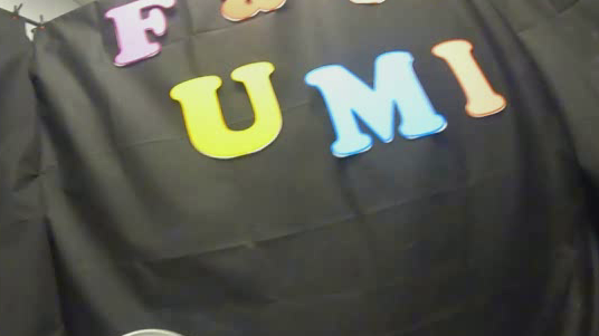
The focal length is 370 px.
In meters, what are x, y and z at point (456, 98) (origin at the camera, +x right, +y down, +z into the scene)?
(0.526, -0.261, 1.097)

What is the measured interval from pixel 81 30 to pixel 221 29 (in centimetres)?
62.1

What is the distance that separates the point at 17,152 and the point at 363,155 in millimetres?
1109

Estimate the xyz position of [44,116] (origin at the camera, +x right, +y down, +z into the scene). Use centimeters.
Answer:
(-91.9, -25.4, 111.1)

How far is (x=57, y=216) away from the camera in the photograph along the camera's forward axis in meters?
0.978

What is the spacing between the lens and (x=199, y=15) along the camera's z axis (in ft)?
4.071

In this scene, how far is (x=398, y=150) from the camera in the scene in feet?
3.477

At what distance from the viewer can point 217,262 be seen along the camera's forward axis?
989 millimetres

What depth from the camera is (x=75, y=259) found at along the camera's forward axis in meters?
0.936

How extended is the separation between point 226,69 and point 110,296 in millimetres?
919

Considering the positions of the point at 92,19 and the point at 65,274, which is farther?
the point at 92,19

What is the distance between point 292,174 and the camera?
105.2 centimetres

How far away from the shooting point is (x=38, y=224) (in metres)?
0.915

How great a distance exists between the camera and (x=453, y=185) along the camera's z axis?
1.031 m

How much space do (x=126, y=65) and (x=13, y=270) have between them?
90.7cm

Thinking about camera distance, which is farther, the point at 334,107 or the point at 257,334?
the point at 334,107

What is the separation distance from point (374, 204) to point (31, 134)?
3.887 ft

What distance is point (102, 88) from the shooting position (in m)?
1.142

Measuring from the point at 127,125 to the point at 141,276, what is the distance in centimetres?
56.7

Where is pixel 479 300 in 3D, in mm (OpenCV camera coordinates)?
(588, 412, 954)

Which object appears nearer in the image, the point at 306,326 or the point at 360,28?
the point at 306,326
